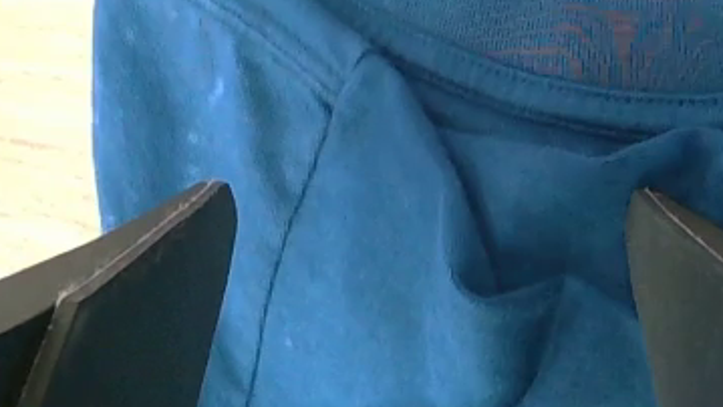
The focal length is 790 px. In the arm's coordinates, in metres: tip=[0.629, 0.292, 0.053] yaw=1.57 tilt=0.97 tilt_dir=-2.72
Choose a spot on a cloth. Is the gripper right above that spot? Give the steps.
Cloth: pixel (429, 127)
Where the gripper would land: (444, 196)
Gap right in the image ≈ -0.006 m
Gap up in the image ≈ 0.013 m
Image right, in the arm's axes = (cos(yaw), sin(yaw)) = (cos(1.57), sin(1.57)) = (0.001, 1.000)
Image up, in the arm's axes = (-sin(yaw), cos(yaw)) = (-1.000, 0.001)
Move = gap right × image right + gap up × image up = -0.006 × (0.001, 1.000) + 0.013 × (-1.000, 0.001) = (-0.013, -0.006) m
New position = tip + move = (0.629, 0.292) + (-0.013, -0.006) = (0.616, 0.286) m
Length of the move = √((-0.013)² + (-0.006)²) = 0.014 m
Lined up (within 0.02 m)? 0.014 < 0.02, so yes
